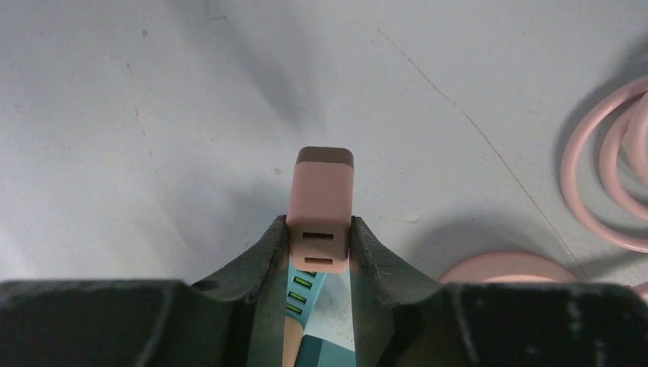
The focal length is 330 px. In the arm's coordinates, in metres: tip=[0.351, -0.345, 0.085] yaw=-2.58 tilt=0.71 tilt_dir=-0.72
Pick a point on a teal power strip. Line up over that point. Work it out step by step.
Teal power strip: pixel (304, 280)
Where the gripper would land: (321, 223)
Offset right in the picture ≈ -0.025 m
Offset up in the picture ≈ -0.056 m
Picture right, in the arm's axes = (cos(yaw), sin(yaw)) = (cos(-2.58), sin(-2.58)) = (-0.846, -0.533)
Picture up, in the arm's axes = (-sin(yaw), cos(yaw)) = (0.533, -0.846)
Move = offset right * picture right + offset up * picture up = -0.025 * (-0.846, -0.533) + (-0.056) * (0.533, -0.846) = (-0.009, 0.061) m
Target = tip + move = (0.351, -0.345) + (-0.009, 0.061) = (0.342, -0.284) m
Length of the move = sqrt((-0.009)^2 + 0.061^2) = 0.062 m
Already lined up (within 0.02 m)? 0.062 >= 0.02, so no
